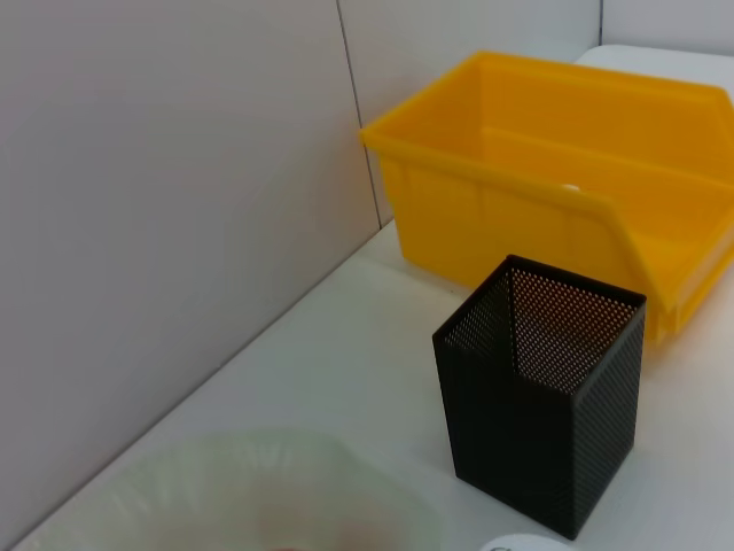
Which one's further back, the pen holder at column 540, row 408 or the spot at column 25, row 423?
The spot at column 25, row 423
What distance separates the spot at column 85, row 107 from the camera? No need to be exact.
36cm
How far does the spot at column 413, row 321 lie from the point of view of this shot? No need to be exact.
50cm
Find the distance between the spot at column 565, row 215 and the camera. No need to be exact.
39cm
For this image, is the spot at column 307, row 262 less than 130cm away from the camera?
Yes
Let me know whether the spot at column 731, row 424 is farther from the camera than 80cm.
No
